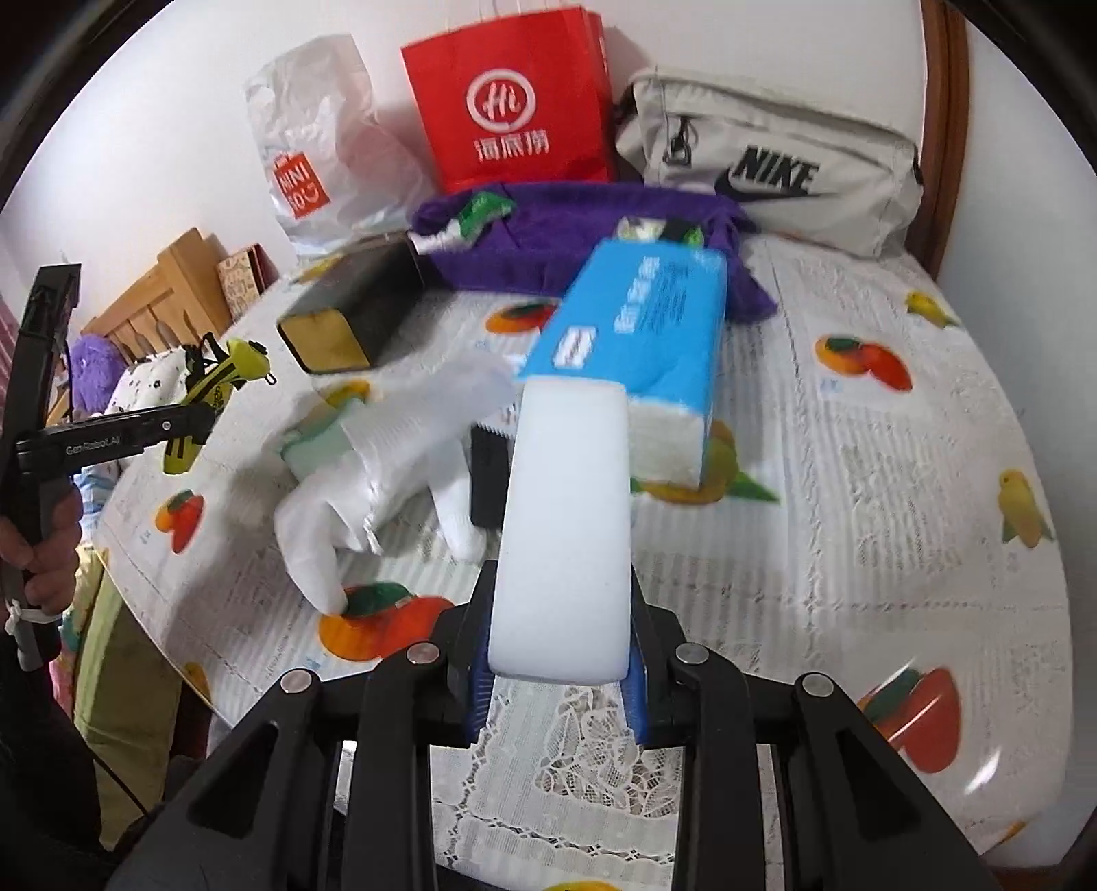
[request] Scanning the photo bottom row first and moving up, which gets encountered earlier, the white foam block at (565, 552) or the blue tissue pack?
[reply] the white foam block
[request] A horizontal line sweeps up the photo from the bottom edge. Which of the white foam block at (565, 552) or the blue tissue pack does it touch first?
[reply] the white foam block
[request] Suppose a depth sensor read the white foam block at (565, 552) as exactly as far away as the blue tissue pack, and the reading for the blue tissue pack was accurate. Was the reading for the white foam block at (565, 552) too low or too high?
[reply] too high
